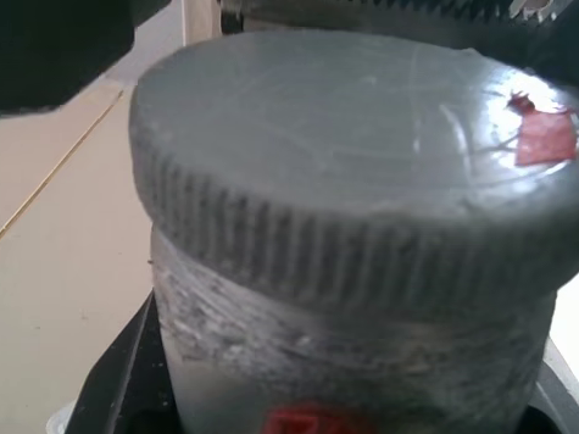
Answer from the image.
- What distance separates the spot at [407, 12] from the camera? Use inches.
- Approximately 3.3 in.
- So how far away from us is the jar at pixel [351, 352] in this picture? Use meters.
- Approximately 0.055 m.
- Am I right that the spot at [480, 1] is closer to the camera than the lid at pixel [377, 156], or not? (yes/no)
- No.
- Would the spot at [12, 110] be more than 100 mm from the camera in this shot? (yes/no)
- No.
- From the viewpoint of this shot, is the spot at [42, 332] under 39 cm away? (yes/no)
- Yes.
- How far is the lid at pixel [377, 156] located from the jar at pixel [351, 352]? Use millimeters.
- Approximately 22 mm.
